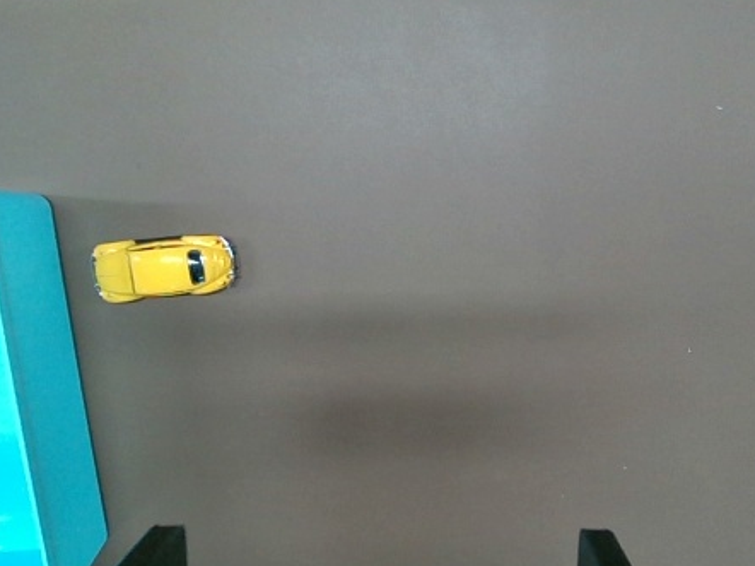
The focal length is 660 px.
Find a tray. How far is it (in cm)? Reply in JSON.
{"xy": [36, 385], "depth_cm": 46.4}
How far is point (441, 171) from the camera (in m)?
0.519
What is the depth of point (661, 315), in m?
0.542
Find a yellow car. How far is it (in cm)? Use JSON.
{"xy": [164, 265], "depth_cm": 50.1}
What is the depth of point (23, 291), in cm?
45.8
